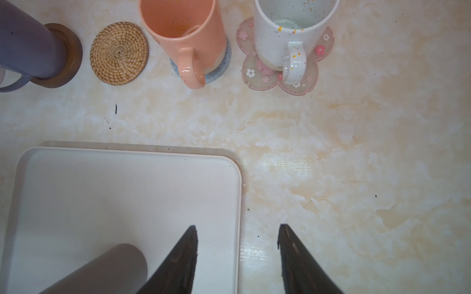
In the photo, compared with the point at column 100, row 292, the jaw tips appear higher.
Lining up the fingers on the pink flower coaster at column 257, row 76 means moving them 3.5 cm right and 5.4 cm up.
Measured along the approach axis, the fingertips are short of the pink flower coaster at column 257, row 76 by 22.1 cm.
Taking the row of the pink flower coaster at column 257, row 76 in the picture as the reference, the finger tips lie below it.
